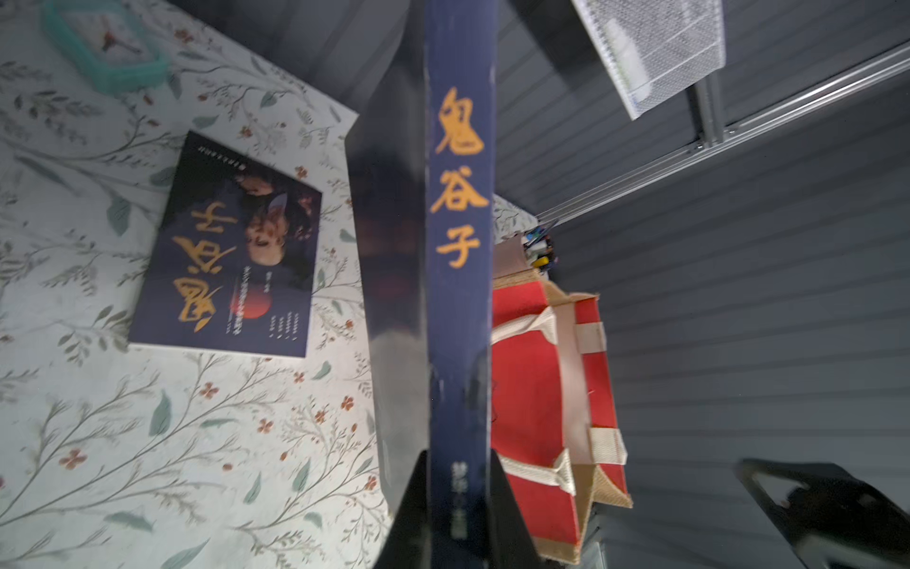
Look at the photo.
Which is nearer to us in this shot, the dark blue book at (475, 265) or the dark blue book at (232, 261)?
The dark blue book at (475, 265)
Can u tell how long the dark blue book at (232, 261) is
8.2 in
